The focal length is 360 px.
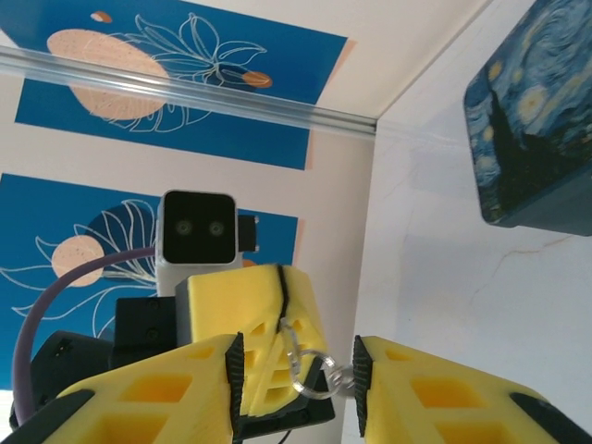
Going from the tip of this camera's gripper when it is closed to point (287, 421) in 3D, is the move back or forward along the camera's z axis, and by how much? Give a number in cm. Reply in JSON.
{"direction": "forward", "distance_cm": 7.1}

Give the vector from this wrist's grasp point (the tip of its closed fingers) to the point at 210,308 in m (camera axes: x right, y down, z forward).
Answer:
(-0.029, -0.005, 0.028)

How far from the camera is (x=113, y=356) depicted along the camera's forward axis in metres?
0.16

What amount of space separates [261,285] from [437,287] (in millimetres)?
369

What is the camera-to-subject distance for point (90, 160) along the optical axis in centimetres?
75.1

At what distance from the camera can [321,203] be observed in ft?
2.66

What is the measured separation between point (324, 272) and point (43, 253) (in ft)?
1.88

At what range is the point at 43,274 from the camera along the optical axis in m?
0.71

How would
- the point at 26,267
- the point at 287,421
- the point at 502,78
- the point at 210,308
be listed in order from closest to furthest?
the point at 210,308
the point at 287,421
the point at 502,78
the point at 26,267

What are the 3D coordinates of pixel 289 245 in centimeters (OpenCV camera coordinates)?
(-0.7, 5.4, 78.9)

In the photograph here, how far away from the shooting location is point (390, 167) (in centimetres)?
64.9

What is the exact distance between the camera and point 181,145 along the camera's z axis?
782 millimetres

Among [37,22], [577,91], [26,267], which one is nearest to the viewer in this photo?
[577,91]

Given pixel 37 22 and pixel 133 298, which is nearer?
pixel 133 298

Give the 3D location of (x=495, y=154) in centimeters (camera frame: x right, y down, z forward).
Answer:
(14.0, -4.6, 24.9)

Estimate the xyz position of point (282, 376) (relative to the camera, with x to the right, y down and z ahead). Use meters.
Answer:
(-0.004, 0.058, 0.134)

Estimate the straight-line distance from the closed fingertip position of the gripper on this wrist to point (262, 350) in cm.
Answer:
3.1

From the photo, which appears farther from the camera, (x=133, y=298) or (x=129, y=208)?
(x=129, y=208)

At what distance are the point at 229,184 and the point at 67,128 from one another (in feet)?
1.17

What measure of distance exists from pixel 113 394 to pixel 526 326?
0.32 m

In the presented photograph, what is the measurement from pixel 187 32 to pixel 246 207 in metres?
0.35

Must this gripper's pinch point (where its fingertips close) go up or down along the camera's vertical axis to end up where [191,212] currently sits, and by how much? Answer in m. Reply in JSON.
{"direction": "up", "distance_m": 0.039}

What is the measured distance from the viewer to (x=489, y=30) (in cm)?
40.9

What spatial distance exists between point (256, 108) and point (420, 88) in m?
0.36

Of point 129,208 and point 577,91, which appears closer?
point 577,91

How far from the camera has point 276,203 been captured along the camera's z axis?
31.37 inches

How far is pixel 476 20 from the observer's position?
43.9cm
